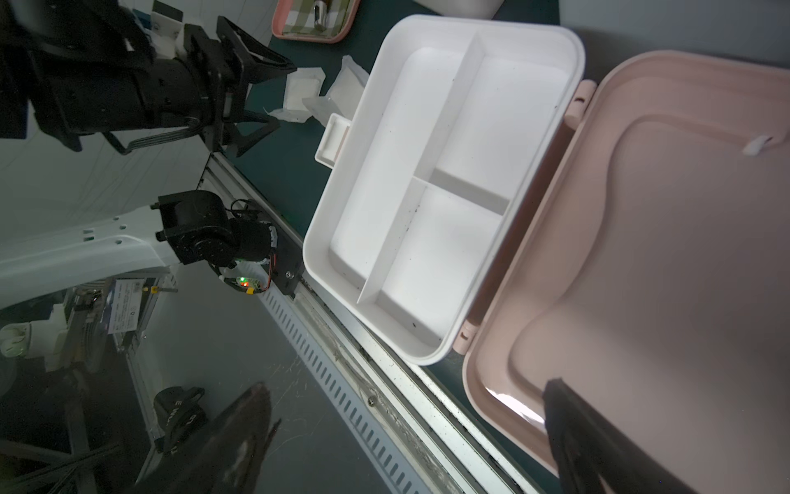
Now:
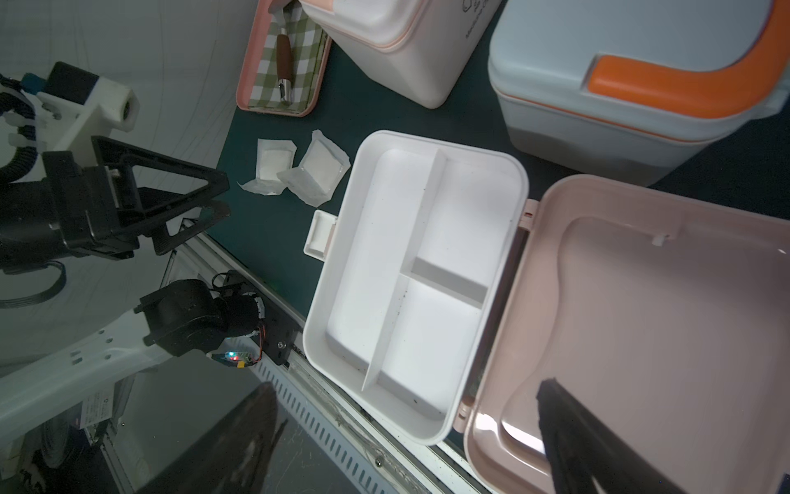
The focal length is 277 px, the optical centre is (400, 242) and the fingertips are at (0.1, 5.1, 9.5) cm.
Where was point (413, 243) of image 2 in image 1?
[431, 148]
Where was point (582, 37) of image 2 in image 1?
out of view
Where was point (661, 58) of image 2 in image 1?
out of view
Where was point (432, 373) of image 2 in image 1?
[436, 296]
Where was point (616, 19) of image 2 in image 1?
out of view
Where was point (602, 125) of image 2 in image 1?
out of view
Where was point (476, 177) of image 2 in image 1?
[516, 74]
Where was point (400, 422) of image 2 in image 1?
[395, 340]
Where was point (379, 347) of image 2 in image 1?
[380, 263]
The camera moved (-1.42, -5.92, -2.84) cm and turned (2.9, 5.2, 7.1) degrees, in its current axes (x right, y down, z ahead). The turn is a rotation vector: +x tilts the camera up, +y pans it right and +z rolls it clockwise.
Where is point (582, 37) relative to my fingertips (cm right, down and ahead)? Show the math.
In image 1: out of view, so can't triangulate
Depth by eye ≈ 17.5 cm
Right of the camera ≈ 11.5 cm
Down from the camera ≈ -12.1 cm
Offset = (right, down, depth) - fingertips = (11.5, -12.1, 17.5) - (0.1, 5.1, 9.5) = (11.4, -17.2, 8.0) cm
Between the fingers? no
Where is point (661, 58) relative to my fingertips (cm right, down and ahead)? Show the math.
In image 1: out of view, so can't triangulate
Depth by eye ≈ 15.4 cm
Right of the camera ≈ 14.5 cm
Down from the camera ≈ -9.6 cm
Offset = (right, down, depth) - fingertips = (14.5, -9.6, 15.4) - (0.1, 5.1, 9.5) = (14.4, -14.7, 5.9) cm
Between the fingers? no
